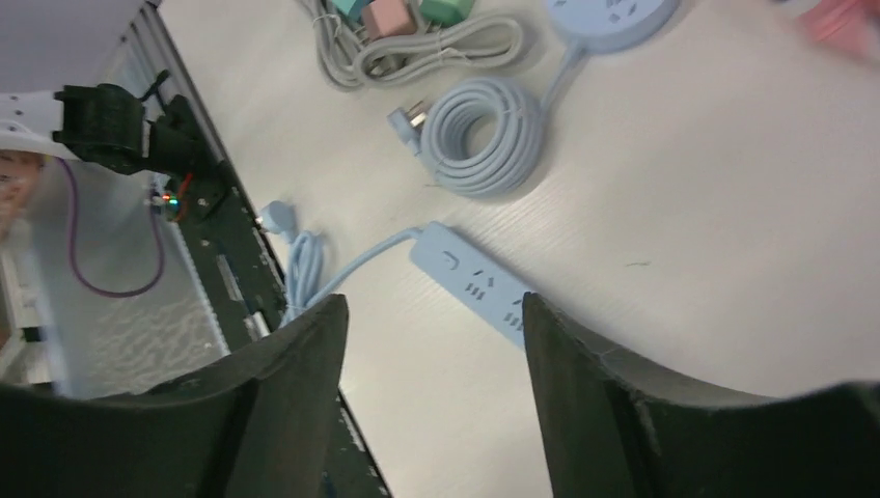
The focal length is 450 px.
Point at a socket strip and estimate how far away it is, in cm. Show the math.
Position in the image: (480, 284)
Endpoints: (462, 302), (494, 262)
Apparent size = √((494 - 462)² + (302 - 262)²) = 51 px
Physical size ≈ 4.4 cm
Depth = focal length · physical size / apparent size = 450 · 4.4 / 51 = 38.8 cm
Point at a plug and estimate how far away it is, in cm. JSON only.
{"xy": [405, 119], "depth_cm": 42.5}
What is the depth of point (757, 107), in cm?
32.2
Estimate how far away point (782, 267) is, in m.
0.306
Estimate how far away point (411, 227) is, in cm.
43.7
